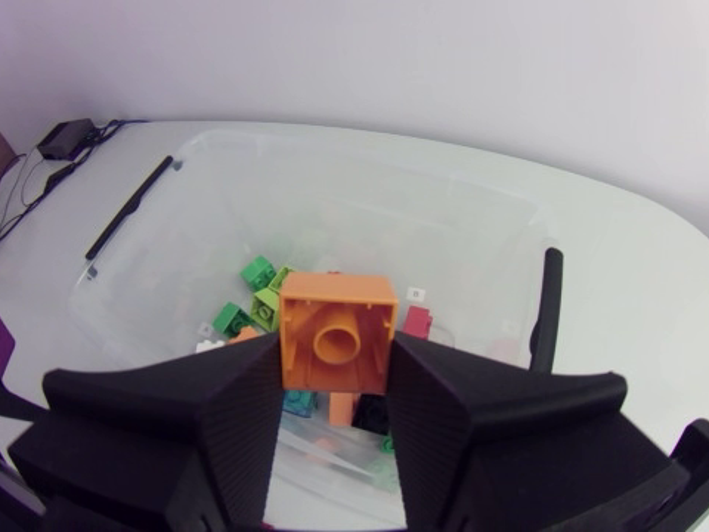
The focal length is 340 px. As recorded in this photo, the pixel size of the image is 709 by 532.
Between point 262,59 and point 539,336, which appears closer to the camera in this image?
point 539,336

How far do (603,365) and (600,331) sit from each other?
40 millimetres

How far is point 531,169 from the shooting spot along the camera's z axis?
1.450 feet

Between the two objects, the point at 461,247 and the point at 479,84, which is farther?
the point at 479,84

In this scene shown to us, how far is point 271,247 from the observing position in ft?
1.069

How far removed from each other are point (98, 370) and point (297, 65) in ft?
1.721

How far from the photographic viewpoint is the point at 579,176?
42.9 centimetres

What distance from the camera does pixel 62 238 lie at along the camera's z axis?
0.455m

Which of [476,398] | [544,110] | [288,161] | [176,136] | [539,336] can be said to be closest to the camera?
[476,398]

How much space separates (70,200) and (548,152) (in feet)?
3.005

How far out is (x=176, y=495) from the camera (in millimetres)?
30

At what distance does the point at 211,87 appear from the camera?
1.731 ft

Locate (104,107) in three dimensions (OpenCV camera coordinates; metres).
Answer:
(-0.666, -0.417, 0.636)

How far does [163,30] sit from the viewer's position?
0.425m

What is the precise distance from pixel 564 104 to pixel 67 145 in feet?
3.451

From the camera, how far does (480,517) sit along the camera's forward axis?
34 mm

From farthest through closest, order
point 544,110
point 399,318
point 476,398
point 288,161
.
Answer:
point 544,110 > point 399,318 > point 288,161 > point 476,398

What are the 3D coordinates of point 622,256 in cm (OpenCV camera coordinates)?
(36.4, -0.7, 34.8)

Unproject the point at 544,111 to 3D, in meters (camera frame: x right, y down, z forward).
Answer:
(0.275, -0.215, 0.388)

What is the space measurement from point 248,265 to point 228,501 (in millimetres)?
315

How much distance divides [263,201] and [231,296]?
0.428 ft

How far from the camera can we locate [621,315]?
307 millimetres

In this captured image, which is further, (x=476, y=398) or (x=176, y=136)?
(x=176, y=136)
